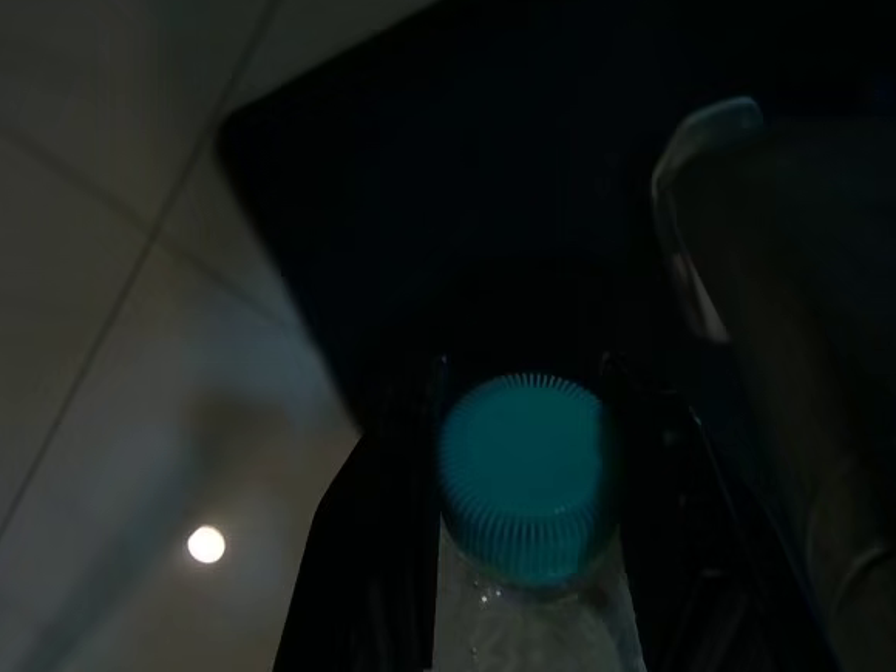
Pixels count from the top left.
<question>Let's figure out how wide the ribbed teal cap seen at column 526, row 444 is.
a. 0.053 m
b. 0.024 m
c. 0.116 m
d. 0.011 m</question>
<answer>b. 0.024 m</answer>
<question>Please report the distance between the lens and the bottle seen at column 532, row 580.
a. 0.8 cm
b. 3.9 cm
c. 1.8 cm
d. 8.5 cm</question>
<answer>d. 8.5 cm</answer>
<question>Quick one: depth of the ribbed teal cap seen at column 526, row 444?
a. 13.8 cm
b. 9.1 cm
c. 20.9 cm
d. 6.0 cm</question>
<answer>b. 9.1 cm</answer>
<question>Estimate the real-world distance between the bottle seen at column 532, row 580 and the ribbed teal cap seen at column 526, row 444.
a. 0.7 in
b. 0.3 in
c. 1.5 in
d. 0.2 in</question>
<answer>a. 0.7 in</answer>
